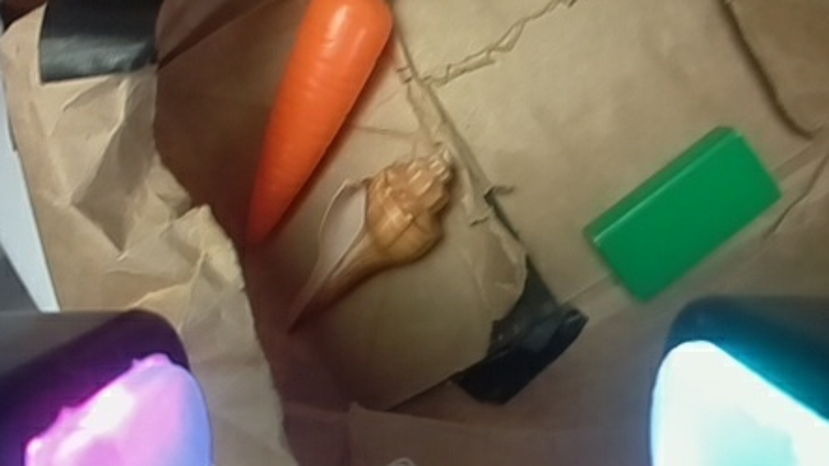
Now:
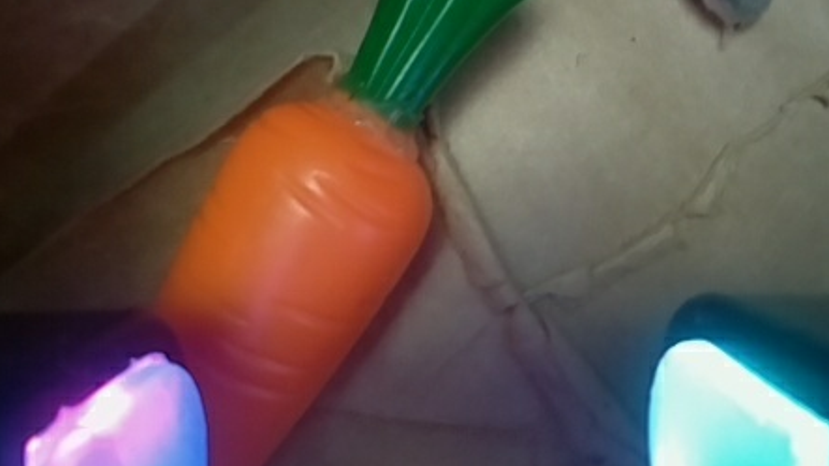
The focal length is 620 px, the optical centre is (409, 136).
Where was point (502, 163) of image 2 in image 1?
[414, 19]
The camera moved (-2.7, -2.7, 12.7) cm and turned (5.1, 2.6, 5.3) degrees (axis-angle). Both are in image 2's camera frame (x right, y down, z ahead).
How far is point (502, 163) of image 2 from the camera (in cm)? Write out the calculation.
In image 1: (414, 19)
Lens distortion: small
Without the rotation = (414, 19) rotated by (-5.1, -2.6, -5.3) degrees = (378, 77)
Disparity in x = 378 - 502 = -124 px
Pixels from centre = 378 - 409 = -31 px
Depth = (focal length * move right - pixels from centre * move ahead) / disparity = (620 * (-2.7) - (-31) * 12.7) / (-124) = (-1674 - (-393.7)) / (-124) = -1280.3 / (-124) = 10.3 cm
